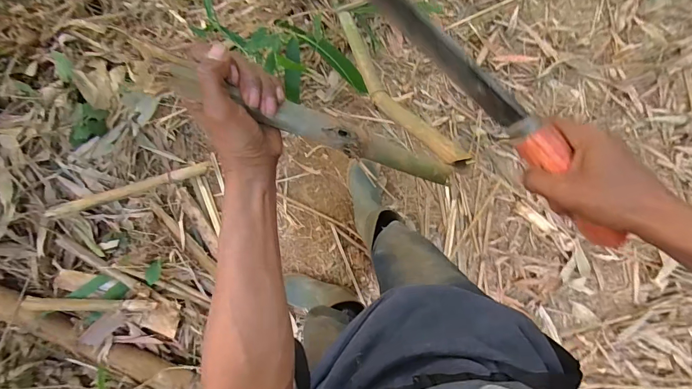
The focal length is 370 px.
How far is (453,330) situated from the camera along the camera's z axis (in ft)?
1.25

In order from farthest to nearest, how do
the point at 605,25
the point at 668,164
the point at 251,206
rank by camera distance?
the point at 605,25 → the point at 668,164 → the point at 251,206

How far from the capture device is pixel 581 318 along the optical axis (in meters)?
1.22

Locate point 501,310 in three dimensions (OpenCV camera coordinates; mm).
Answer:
(164, 122, 392)

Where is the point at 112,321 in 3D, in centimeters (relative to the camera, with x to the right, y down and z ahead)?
(-70.7, 38.5, 112.5)

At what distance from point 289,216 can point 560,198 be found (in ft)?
3.23

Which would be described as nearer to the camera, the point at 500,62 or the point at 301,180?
the point at 301,180

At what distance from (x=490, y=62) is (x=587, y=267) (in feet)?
2.69

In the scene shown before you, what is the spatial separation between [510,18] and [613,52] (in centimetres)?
43.5

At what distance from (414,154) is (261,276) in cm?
24.4

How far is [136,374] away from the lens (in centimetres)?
114.2

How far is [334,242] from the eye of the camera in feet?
3.87

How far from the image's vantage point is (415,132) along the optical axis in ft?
1.93

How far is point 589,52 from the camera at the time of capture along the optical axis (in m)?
1.50

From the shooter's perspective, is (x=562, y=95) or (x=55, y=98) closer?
(x=55, y=98)

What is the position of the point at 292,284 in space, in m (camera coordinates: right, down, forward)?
(-0.166, 0.278, 1.144)

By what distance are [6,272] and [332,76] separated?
119.5 centimetres

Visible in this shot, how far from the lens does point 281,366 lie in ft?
0.99

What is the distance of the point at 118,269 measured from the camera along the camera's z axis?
111.6cm

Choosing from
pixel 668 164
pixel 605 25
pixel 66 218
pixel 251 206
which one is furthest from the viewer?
pixel 605 25

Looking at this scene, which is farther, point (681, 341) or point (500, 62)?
point (500, 62)

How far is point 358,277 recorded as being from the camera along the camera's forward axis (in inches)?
46.81

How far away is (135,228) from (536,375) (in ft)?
3.96
